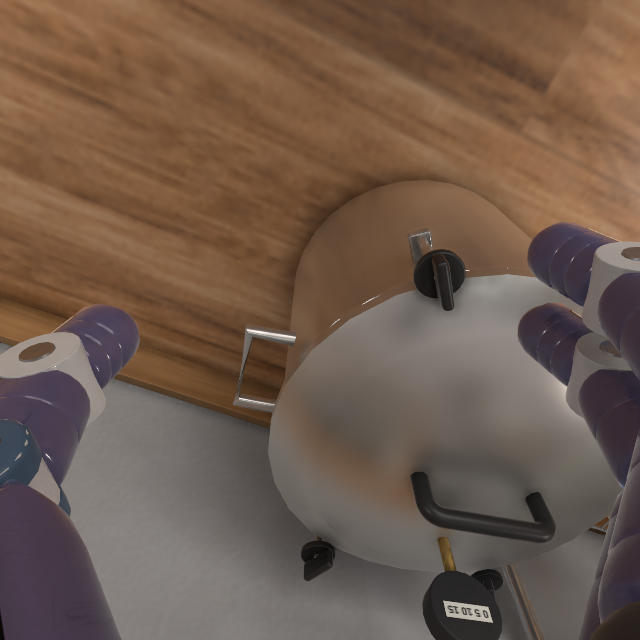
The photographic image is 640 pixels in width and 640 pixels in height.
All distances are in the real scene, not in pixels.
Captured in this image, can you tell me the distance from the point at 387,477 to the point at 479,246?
24.9cm

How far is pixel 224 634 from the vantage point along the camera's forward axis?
0.549 metres

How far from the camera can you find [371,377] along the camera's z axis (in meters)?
0.413

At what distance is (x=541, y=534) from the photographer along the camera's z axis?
16.54 inches

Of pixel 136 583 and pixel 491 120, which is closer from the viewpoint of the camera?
pixel 136 583

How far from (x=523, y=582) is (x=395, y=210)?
0.615 meters

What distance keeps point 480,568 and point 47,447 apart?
59.3 centimetres

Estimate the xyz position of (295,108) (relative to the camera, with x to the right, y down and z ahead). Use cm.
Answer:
(-3.5, -30.5, 67.4)

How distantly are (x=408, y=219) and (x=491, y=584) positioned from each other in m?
0.458

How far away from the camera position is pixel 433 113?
0.677 m

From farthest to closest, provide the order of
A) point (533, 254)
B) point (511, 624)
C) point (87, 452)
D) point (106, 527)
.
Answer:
point (511, 624) > point (87, 452) > point (106, 527) > point (533, 254)

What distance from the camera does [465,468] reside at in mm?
443

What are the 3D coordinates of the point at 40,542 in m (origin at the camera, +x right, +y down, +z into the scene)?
(-0.038, 0.030, 0.063)

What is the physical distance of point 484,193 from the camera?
73.6 cm

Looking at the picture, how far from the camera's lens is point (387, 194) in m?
0.677

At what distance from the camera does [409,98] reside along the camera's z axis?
66.7cm

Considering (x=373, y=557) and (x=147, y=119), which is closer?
(x=373, y=557)

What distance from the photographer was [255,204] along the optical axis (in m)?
0.744

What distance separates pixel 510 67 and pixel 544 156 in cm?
14.1

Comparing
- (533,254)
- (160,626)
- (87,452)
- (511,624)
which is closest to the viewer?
(533,254)

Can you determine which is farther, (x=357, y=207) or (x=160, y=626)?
(x=357, y=207)

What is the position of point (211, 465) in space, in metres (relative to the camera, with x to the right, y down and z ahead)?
(-0.171, 0.230, 0.738)

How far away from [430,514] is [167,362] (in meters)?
0.599
